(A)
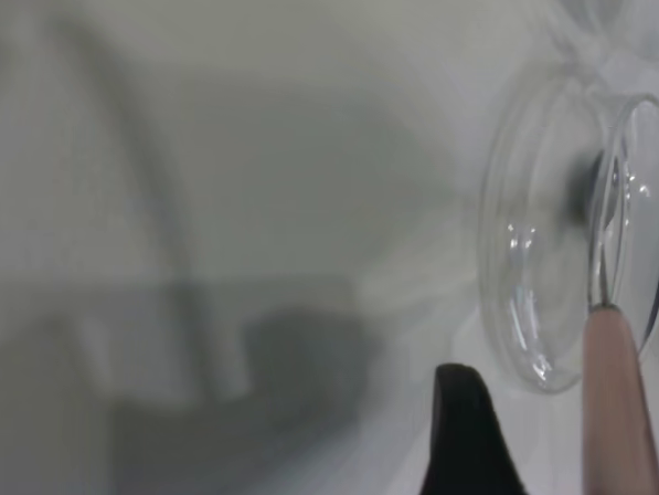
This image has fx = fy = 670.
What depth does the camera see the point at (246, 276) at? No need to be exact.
108 millimeters.

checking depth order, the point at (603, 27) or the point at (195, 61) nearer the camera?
The point at (195, 61) is in front.

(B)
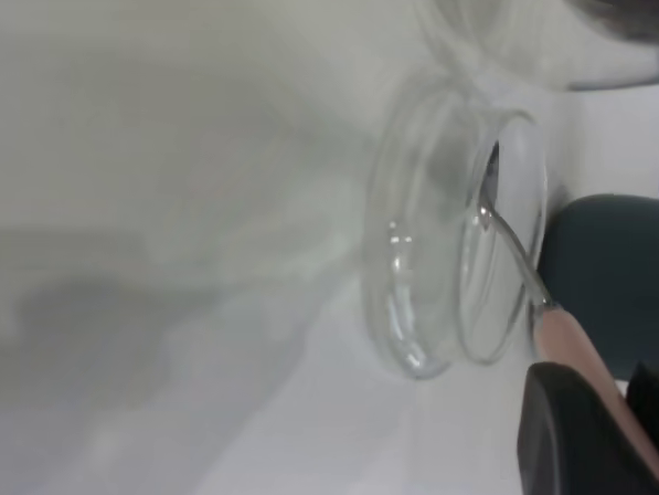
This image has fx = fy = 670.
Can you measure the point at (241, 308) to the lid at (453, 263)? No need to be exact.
About 117 millimeters, straight-line.

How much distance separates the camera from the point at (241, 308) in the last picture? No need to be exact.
141 millimeters from the camera.

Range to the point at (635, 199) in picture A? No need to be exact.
About 263 millimeters.

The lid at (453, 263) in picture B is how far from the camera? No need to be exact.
Looks like 239 millimeters.

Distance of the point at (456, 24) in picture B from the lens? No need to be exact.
Maybe 213 millimeters.

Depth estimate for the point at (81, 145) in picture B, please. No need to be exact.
That's 102 millimeters.

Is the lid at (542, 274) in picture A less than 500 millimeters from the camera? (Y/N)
Y.

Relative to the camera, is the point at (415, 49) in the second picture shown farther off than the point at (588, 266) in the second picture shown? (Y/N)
N.

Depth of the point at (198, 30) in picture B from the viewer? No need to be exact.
Roughly 119 millimeters.

